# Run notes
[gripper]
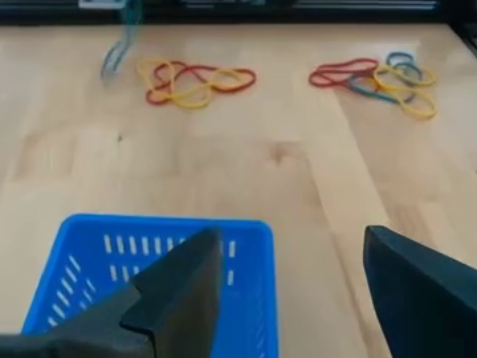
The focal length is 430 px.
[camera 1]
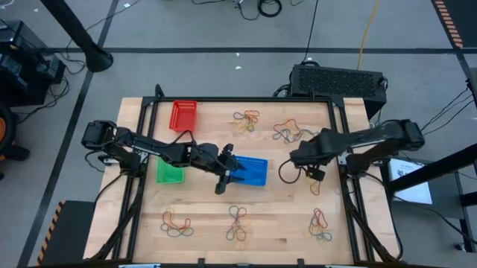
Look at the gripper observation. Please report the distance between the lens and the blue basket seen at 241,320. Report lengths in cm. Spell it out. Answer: Twenty-five centimetres.
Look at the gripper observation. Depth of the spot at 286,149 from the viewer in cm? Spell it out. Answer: Thirty-six centimetres.
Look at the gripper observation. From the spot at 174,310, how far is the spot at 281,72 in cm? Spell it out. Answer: Forty centimetres.
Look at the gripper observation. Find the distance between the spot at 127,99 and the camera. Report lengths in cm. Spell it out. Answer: Forty centimetres.
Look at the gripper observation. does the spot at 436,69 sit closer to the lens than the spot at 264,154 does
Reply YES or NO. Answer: NO.
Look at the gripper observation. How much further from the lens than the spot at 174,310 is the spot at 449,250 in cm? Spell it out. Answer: Twenty-three centimetres.
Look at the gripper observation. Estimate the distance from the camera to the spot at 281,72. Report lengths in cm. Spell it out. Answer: Forty-four centimetres.
